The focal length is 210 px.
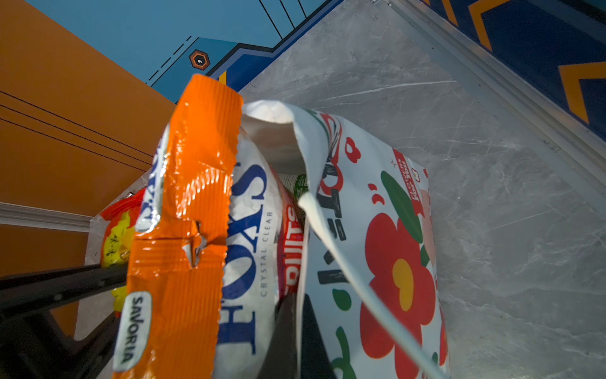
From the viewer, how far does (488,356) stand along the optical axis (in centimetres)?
23.1

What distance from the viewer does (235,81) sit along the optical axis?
584 millimetres

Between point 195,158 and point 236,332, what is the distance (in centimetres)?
6.2

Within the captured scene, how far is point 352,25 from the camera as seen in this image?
46.3 centimetres

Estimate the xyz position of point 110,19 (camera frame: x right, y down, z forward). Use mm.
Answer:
(-357, -296, 409)

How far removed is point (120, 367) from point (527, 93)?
0.50m

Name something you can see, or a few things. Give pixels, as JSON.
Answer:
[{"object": "cord handle", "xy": [343, 262]}]

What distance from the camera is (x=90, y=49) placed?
1.421 feet

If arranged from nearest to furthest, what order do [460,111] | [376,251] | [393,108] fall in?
1. [376,251]
2. [460,111]
3. [393,108]

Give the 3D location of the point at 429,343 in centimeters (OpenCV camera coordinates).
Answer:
(10.5, 11.7, 16.6)

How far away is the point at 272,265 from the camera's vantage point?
0.09 metres

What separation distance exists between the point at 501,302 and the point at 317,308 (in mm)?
273

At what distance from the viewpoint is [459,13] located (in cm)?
38.1

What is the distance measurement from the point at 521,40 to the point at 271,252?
0.45 meters

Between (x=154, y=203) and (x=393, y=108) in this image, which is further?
(x=393, y=108)

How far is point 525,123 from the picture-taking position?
0.28 metres

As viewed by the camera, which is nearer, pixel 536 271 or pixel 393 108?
pixel 536 271

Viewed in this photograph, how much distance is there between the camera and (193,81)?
86 mm
